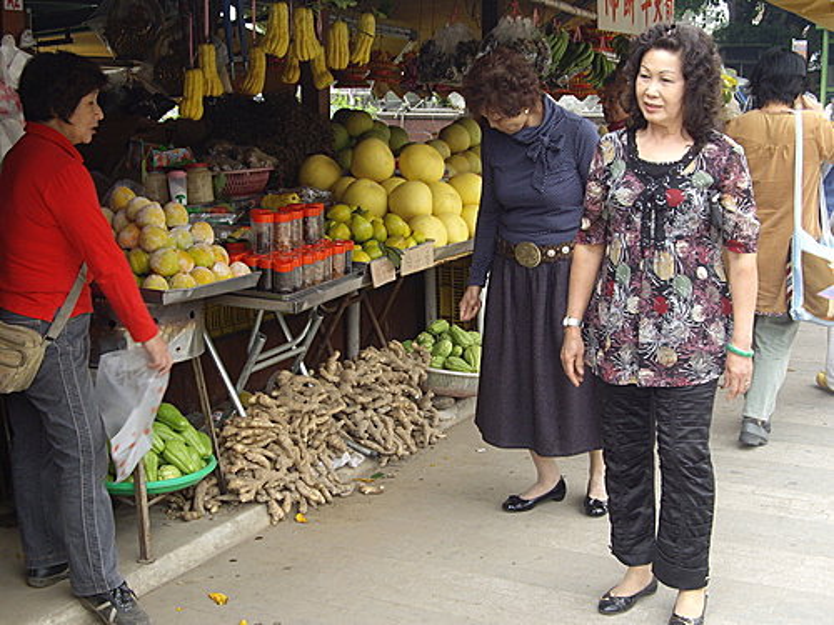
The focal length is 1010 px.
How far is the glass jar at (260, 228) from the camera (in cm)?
398.8
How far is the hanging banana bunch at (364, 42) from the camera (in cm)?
511.7
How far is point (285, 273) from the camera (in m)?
3.922
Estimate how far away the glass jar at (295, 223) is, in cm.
414.5
